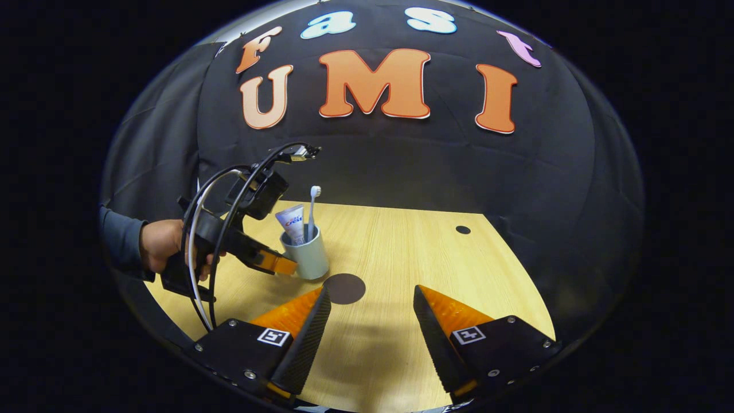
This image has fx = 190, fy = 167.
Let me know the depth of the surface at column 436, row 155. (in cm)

Maybe 59.7 cm.

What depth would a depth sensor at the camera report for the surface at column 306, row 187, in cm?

80.4 cm from the camera.

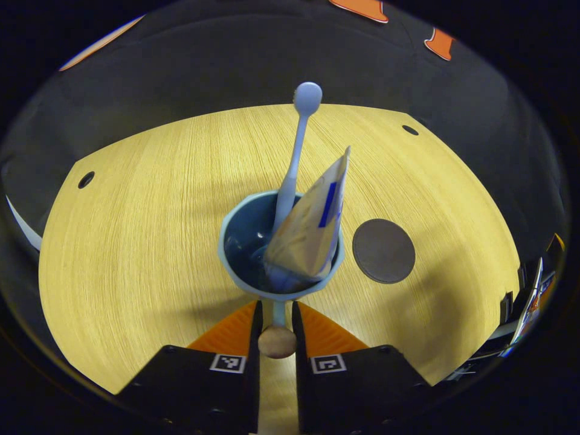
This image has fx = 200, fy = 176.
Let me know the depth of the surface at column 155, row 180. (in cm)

Maybe 27.1 cm.

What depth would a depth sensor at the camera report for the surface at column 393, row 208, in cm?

28.3 cm from the camera.

